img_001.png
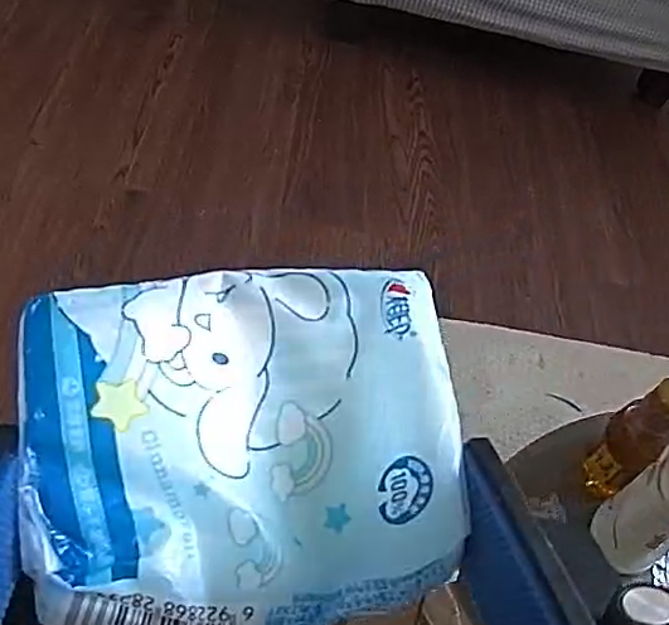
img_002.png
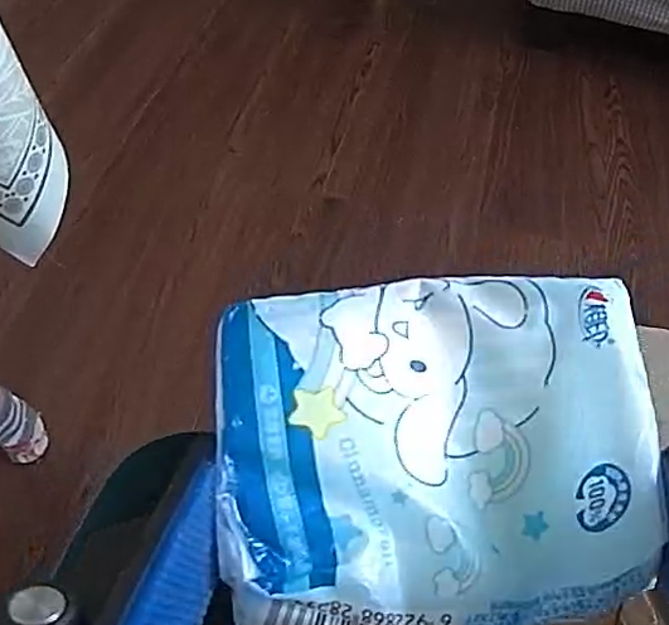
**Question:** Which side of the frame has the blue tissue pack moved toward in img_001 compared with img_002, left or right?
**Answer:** left

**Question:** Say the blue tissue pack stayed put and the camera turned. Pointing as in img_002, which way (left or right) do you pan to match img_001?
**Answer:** right

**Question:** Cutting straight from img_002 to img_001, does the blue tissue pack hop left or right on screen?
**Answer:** left

